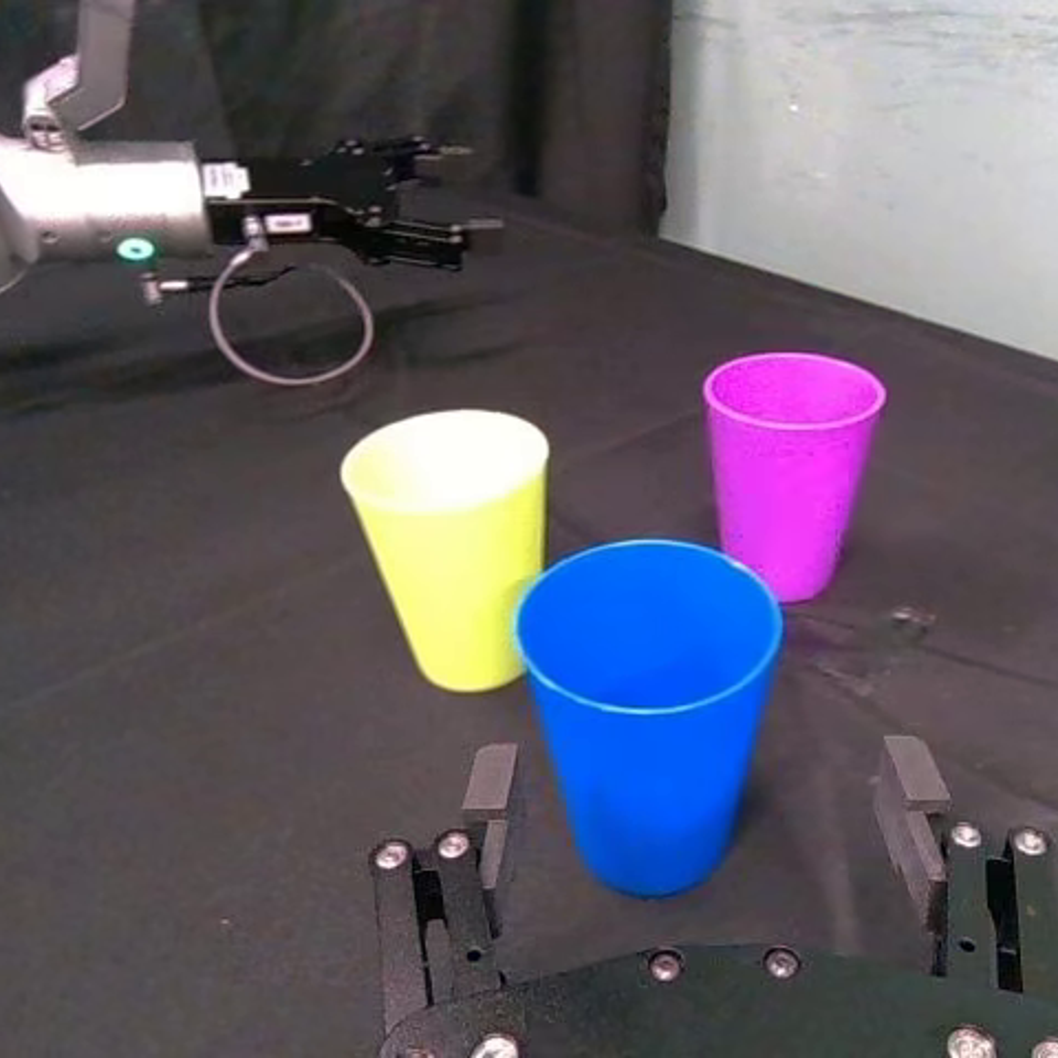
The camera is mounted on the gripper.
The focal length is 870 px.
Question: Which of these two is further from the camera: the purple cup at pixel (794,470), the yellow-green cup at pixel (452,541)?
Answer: The purple cup

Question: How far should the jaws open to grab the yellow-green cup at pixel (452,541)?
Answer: 54 mm

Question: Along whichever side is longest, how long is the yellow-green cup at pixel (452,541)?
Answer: 96 mm

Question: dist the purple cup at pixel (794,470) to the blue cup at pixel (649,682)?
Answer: 93 mm

